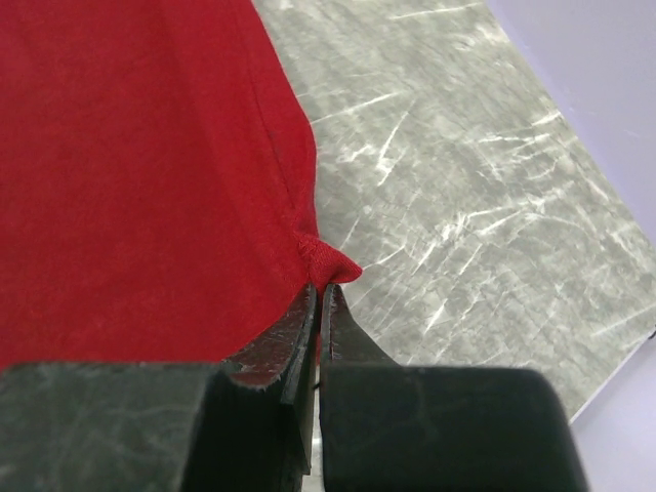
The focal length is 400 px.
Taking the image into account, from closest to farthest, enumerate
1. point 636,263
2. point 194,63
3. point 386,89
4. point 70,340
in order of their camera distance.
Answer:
1. point 70,340
2. point 194,63
3. point 386,89
4. point 636,263

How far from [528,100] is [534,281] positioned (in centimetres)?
13.0

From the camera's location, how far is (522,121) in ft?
0.933

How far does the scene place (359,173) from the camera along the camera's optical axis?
0.249m

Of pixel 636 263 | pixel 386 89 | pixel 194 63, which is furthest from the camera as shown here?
pixel 636 263

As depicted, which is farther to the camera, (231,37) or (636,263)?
(636,263)

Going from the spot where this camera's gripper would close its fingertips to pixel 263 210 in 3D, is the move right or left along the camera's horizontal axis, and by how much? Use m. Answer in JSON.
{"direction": "left", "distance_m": 0.035}

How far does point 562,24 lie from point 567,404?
250 millimetres

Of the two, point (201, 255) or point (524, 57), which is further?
point (524, 57)

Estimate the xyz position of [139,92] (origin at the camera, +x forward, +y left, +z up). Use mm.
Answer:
(221, 109, 84)

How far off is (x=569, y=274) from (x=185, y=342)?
0.824 ft

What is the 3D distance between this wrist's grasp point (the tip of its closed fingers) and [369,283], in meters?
0.095

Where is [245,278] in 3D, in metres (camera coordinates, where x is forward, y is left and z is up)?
(0.224, 0.050, -0.019)

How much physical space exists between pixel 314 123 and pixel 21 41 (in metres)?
0.160

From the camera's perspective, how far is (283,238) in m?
0.221

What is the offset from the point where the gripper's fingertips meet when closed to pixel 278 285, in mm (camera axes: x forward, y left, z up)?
(73, 26, -4)

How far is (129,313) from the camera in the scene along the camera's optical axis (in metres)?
0.207

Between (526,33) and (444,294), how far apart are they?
198 mm

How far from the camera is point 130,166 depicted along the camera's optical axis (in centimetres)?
21.6

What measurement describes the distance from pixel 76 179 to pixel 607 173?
0.348 metres

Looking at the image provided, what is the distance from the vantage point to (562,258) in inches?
10.87

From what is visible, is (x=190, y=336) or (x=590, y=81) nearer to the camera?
(x=190, y=336)

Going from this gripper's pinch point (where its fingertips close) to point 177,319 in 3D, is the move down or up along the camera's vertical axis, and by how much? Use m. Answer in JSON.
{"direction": "down", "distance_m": 0.022}

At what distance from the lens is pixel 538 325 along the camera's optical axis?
0.868 feet

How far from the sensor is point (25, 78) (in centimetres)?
20.9

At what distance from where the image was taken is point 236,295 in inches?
8.76

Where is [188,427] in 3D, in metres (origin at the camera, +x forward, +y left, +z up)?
(0.031, 0.011, -0.014)
